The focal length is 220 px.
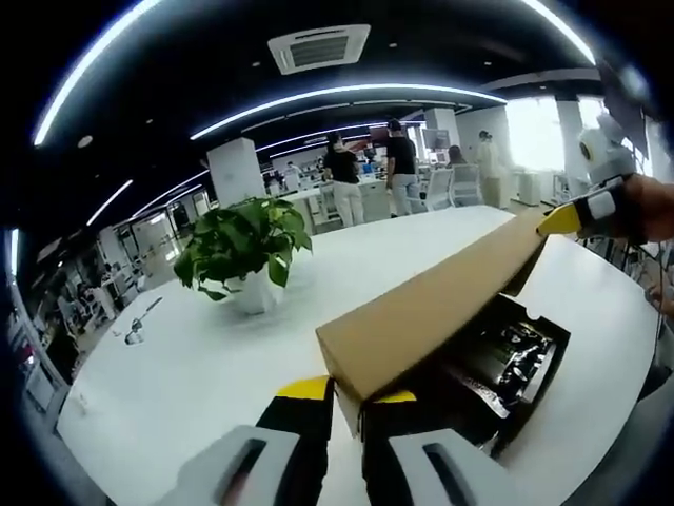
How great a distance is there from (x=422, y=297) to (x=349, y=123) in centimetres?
630.5

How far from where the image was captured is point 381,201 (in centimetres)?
295.9

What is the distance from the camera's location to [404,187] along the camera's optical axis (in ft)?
8.183

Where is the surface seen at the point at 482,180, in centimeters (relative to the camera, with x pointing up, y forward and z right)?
(136.6, 260.2, 198.7)

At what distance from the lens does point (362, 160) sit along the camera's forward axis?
535.4cm

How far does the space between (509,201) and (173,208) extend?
750.8cm

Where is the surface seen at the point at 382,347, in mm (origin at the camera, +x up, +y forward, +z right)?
(-31, 91, 15)

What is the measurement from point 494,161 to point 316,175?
4.079m

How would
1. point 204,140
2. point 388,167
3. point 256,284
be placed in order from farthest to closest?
1. point 204,140
2. point 388,167
3. point 256,284

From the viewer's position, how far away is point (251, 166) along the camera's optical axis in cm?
461.1

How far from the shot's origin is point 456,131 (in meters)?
4.234

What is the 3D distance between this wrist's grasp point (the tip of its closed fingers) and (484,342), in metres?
0.232

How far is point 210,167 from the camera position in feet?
13.895

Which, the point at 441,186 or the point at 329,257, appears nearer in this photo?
the point at 329,257

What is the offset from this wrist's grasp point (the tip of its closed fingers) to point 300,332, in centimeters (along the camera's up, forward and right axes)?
(-7.7, 34.1, -9.9)

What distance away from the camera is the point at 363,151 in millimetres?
5314

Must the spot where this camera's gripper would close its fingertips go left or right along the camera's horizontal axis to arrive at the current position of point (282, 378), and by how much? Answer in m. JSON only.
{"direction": "left", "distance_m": 0.114}

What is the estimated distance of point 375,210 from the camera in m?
2.980

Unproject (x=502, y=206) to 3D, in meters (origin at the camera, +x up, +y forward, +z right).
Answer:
(1.146, 2.945, 2.627)

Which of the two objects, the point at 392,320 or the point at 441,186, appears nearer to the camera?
the point at 392,320

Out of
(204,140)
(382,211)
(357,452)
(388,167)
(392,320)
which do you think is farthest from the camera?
(204,140)

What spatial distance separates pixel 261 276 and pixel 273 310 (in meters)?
0.105

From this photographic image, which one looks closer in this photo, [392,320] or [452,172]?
[392,320]

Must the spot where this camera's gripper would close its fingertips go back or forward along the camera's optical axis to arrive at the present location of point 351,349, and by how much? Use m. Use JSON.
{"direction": "back", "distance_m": 0.032}

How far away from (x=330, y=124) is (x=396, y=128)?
3.707 meters

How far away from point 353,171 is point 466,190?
1.532m

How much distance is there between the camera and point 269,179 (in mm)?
5144
